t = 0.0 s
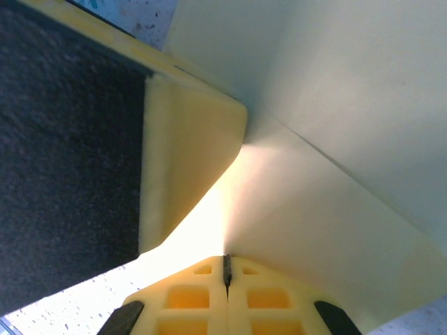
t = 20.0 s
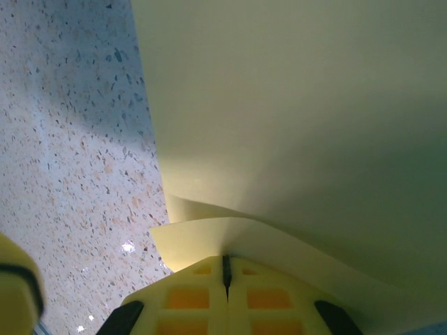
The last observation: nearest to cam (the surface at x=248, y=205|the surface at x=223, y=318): the surface at x=223, y=318
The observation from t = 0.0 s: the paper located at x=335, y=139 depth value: 6.7 centimetres
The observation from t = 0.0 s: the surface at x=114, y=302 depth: 14.0 centimetres
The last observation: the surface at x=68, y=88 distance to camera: 12.3 centimetres
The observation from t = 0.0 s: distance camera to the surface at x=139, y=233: 4.9 centimetres
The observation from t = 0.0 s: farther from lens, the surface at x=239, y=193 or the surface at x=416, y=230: the surface at x=239, y=193
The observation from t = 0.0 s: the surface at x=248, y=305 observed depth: 6.8 centimetres
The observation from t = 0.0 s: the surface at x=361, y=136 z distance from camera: 6.4 centimetres
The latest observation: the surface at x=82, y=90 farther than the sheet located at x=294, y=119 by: 5.0 centimetres
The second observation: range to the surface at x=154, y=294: 6.6 centimetres
